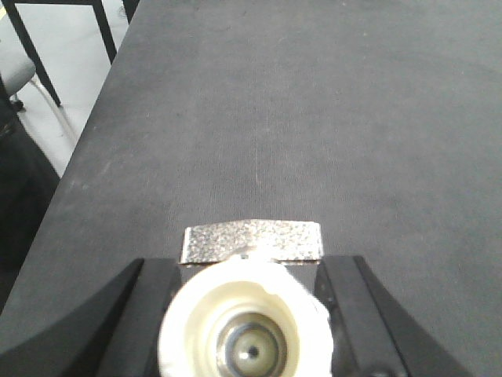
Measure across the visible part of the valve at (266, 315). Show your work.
True span ~ 3.9 cm
Edges: (164, 315), (329, 315)
Span in the image = 329 - 164 = 165 px
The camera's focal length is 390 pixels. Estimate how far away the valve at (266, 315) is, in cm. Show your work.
Depth = focal length * true span / span in the image = 390 * 3.9 / 165 = 9.2 cm
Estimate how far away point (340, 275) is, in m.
0.098
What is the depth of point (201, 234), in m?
0.122
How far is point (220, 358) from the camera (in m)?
0.095
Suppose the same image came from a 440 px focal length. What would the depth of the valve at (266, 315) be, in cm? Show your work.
Depth = focal length * true span / span in the image = 440 * 3.9 / 165 = 10.4 cm
